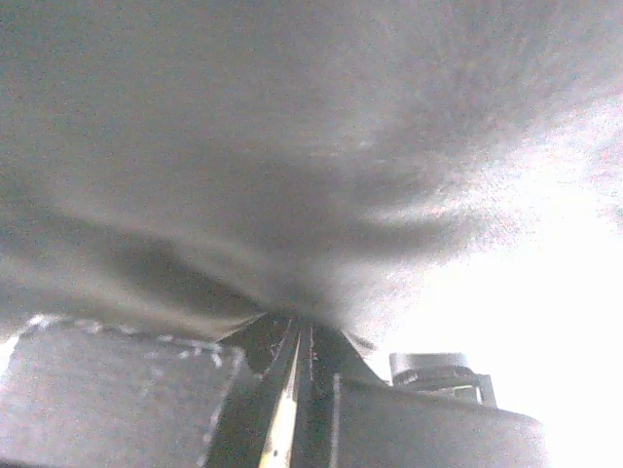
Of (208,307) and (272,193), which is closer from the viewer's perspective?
(272,193)

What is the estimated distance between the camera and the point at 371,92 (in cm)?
7.5

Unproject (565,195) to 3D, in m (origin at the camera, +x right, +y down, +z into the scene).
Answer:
(0.063, -0.011, 0.093)

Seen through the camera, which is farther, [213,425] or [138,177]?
[138,177]

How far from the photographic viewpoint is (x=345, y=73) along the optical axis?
0.07 metres

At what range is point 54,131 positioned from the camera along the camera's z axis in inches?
3.24

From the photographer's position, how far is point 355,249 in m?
0.10

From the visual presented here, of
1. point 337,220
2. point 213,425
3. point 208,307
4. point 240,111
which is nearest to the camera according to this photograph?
point 213,425

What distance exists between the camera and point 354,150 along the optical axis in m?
0.08

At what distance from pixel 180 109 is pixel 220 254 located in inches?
1.72

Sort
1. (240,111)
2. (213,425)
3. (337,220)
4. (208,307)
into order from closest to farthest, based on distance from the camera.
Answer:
(213,425)
(240,111)
(337,220)
(208,307)

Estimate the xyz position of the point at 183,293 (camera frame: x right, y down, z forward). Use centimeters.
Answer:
(-4.1, 1.8, 12.2)

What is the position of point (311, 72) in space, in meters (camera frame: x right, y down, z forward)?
(0.000, -0.032, 0.073)

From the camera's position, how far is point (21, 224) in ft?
0.34

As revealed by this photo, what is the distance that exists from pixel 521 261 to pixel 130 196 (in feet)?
0.35

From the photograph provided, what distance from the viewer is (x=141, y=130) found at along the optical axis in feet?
0.27

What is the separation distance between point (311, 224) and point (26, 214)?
76 millimetres

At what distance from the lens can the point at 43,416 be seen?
1.14 inches

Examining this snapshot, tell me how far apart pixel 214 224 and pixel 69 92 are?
1.67 inches

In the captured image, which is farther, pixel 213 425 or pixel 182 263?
pixel 182 263

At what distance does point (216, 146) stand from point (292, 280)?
47 mm

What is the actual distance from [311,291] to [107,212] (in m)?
0.06

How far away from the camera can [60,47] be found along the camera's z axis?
7.0cm
